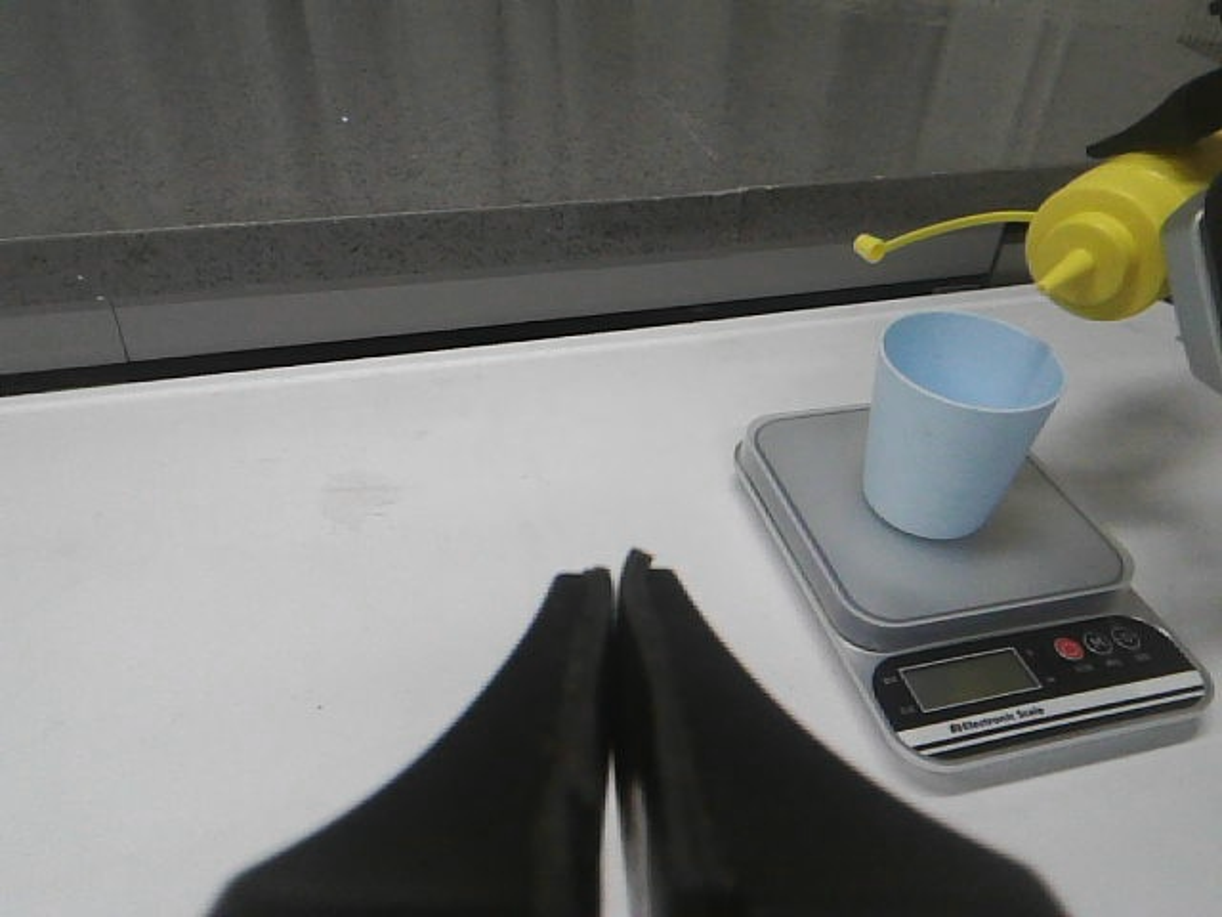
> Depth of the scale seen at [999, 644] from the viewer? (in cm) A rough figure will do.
The scale seen at [999, 644] sits about 40 cm away.
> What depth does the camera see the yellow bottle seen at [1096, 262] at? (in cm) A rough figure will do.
It's 38 cm away.
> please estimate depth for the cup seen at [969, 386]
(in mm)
Roughly 427 mm from the viewpoint.
